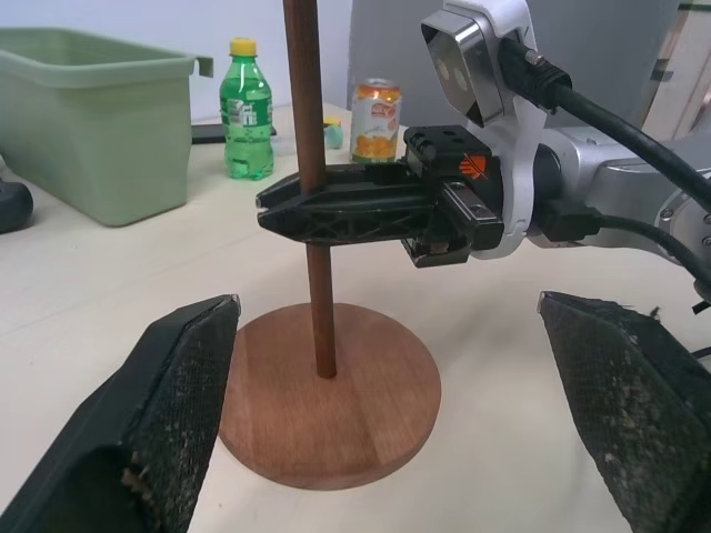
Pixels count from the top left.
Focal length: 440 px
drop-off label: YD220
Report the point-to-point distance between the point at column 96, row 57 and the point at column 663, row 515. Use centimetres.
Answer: 63.9 cm.
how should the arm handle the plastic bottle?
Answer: Grip gently around the middle, keep upright
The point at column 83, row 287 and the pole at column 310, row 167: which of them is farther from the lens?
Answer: The point at column 83, row 287.
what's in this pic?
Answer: A robot arm's black gripper is closed around an upright wooden rod on a round base, with a green bin, a green bottle and a drink can behind it on a pale table.
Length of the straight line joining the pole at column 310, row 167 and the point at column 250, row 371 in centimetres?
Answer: 13.9 cm.
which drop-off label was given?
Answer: YD220
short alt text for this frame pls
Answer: Robot gripper holding a wooden stand's post
